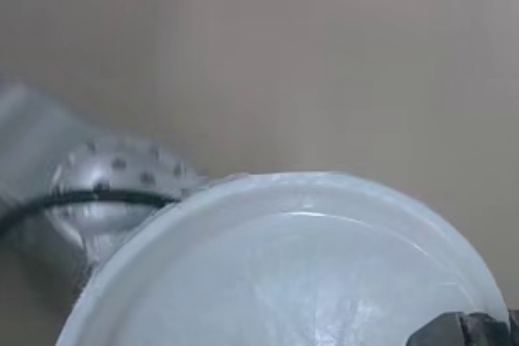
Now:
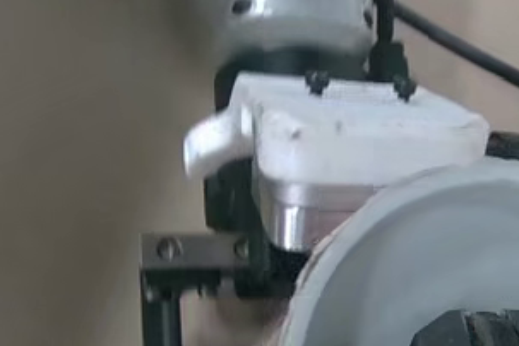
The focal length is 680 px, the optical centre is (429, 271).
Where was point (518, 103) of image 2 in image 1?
hidden
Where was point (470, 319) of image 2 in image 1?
on the gripper
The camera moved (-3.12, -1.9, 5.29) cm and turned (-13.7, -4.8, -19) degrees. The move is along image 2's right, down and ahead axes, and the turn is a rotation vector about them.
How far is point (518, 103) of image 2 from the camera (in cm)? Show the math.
Same point in image 1: hidden, so can't triangulate
Estimated depth ~ 27.6 cm
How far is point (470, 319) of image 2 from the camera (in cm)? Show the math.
Same point in image 1: it moves with the camera, so can't triangulate
Estimated depth ~ 8.7 cm
